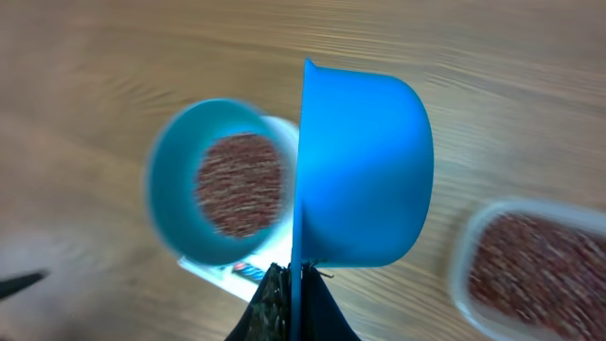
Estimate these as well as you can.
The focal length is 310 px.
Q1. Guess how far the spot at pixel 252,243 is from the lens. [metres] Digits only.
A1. 0.330

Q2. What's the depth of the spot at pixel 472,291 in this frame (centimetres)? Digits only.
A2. 27.4

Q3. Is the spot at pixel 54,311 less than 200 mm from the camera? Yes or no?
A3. No

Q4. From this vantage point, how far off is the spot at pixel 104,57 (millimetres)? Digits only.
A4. 513

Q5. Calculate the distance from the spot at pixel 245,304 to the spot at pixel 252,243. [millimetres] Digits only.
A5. 110

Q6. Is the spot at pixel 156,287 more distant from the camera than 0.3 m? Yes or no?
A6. Yes

